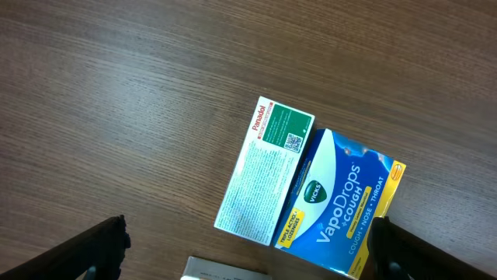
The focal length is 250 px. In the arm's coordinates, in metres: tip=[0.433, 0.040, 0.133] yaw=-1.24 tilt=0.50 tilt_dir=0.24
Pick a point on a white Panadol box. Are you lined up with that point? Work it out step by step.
White Panadol box: at (264, 168)
Where the gripper would land: (240, 186)
Gap right in the picture ~ 0.020 m
Gap up in the picture ~ 0.015 m
Picture right, in the arm's axes = (cos(yaw), sin(yaw)) = (cos(-1.24), sin(-1.24)) = (0.325, -0.946)
Picture up, in the arm's axes = (-sin(yaw), cos(yaw)) = (0.946, 0.325)
Move = gap right * picture right + gap up * picture up = 0.020 * (0.325, -0.946) + 0.015 * (0.946, 0.325) = (0.021, -0.014) m
Target = tip + move = (0.433, 0.040) + (0.021, -0.014) = (0.454, 0.026) m
Distance to move = sqrt(0.021**2 + (-0.014)**2) = 0.025 m
Lined up (within 0.02 m)? 0.025 >= 0.02, so no
